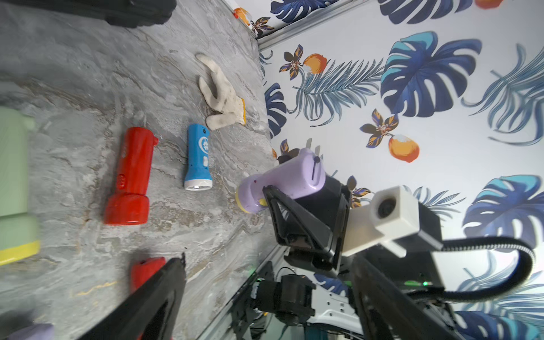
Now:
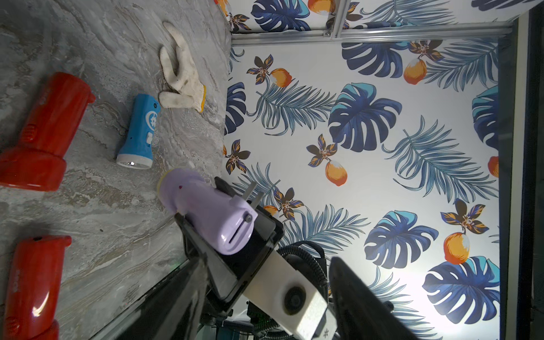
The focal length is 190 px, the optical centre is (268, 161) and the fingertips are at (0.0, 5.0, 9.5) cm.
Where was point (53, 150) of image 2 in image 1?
[138, 190]
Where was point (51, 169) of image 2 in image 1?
[140, 206]
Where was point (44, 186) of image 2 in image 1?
[138, 220]
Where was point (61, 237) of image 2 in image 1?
[158, 258]
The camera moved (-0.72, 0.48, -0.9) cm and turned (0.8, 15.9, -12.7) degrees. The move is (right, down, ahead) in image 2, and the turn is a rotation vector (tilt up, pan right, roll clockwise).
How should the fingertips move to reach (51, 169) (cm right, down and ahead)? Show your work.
Match in image 1: (140, 206)
Lens distortion: small, but non-square pixels can throw off triangulation
Depth by eye: about 19.0 cm
Right of the camera = (x - centre x) * depth / focal length = (51 - 268) * 19.0 / 190 = -21.7 cm
Down from the camera = (y - centre y) * depth / focal length = (169 - 161) * 19.0 / 190 = 0.8 cm
Offset = (right, down, depth) - fingertips = (-21.7, 0.8, 19.0) - (0.0, 5.0, 9.5) = (-21.7, -4.2, 9.5) cm
If I closed now, would that point be between the fingertips? no
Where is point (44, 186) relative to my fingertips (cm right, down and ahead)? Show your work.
Match in image 1: (138, 220)
Lens distortion: small, but non-square pixels can throw off triangulation
Depth by eye: about 18.7 cm
Right of the camera = (x - centre x) * depth / focal length = (44 - 268) * 18.7 / 190 = -22.0 cm
Down from the camera = (y - centre y) * depth / focal length = (186 - 161) * 18.7 / 190 = 2.5 cm
Offset = (right, down, depth) - fingertips = (-22.0, 2.5, 18.7) - (0.0, 5.0, 9.5) = (-22.0, -2.5, 9.2) cm
If I closed now, would that point be between the fingertips? no
